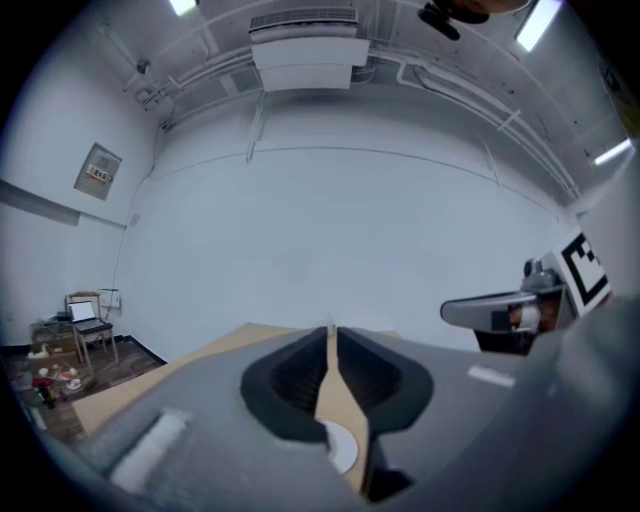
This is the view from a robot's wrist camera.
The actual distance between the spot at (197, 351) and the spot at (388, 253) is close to 44.3 in.
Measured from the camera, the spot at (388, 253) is 36.8 in away.
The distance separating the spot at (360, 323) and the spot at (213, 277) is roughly 40.6 in.
